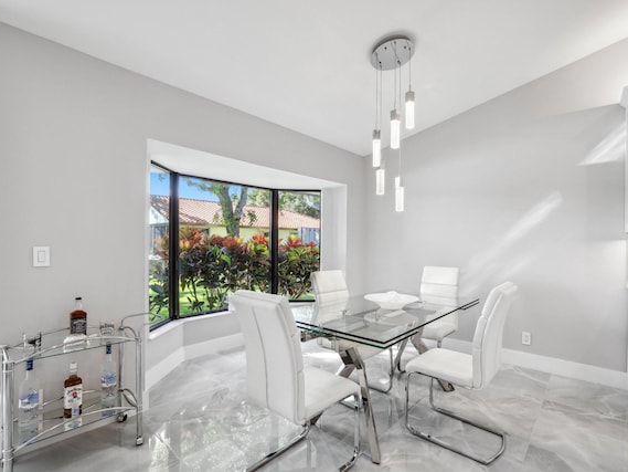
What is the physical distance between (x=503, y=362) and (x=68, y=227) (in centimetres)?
410

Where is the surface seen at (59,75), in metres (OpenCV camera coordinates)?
(-1.62, -1.02, 2.07)

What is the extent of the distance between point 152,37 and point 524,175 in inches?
138

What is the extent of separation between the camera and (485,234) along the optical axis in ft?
11.6

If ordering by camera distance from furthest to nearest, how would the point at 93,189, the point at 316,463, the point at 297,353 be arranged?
1. the point at 93,189
2. the point at 316,463
3. the point at 297,353

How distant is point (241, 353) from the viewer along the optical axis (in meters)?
3.64

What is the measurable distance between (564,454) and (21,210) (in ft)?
11.7

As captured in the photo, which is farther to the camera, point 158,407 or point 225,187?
point 225,187

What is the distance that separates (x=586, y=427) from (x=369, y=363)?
175 centimetres

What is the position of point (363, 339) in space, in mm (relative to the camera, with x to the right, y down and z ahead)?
(279, 580, 1794)

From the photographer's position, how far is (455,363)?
7.06 feet

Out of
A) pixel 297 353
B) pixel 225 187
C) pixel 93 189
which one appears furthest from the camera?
pixel 225 187

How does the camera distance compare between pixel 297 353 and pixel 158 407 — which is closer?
pixel 297 353

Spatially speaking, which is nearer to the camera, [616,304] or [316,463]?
[316,463]

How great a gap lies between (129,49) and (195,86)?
551 millimetres

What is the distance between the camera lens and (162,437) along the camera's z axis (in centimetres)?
212

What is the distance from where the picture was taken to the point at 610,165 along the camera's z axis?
9.39 ft

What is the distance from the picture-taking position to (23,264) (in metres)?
1.96

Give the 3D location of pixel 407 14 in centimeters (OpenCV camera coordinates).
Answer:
(64, -150, 218)

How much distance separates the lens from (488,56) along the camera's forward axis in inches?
108

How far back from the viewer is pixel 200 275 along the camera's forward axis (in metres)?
3.83

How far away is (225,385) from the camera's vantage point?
2853mm

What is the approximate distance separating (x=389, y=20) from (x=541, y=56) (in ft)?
5.61
